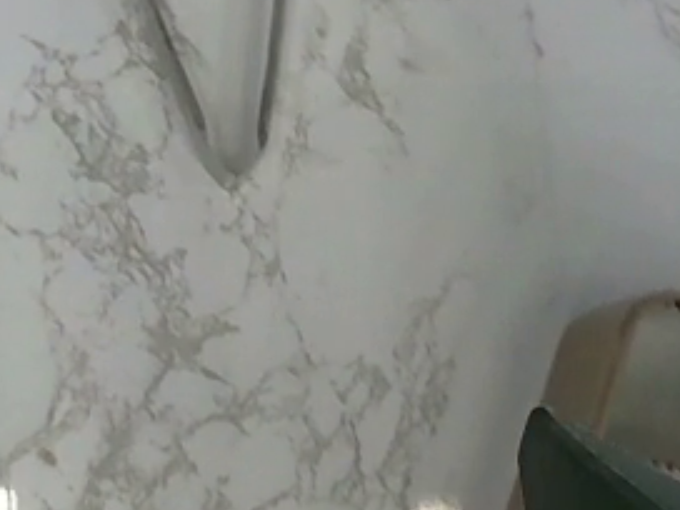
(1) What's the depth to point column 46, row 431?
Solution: The camera is 34.3 centimeters from point column 46, row 431.
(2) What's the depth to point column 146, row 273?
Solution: The camera is 35.9 centimeters from point column 146, row 273.
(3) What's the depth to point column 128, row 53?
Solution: The camera is 37.3 centimeters from point column 128, row 53.
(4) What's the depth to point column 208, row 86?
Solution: The camera is 37.5 centimeters from point column 208, row 86.
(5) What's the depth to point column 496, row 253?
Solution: The camera is 38.1 centimeters from point column 496, row 253.
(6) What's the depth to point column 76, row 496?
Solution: The camera is 34.1 centimeters from point column 76, row 496.
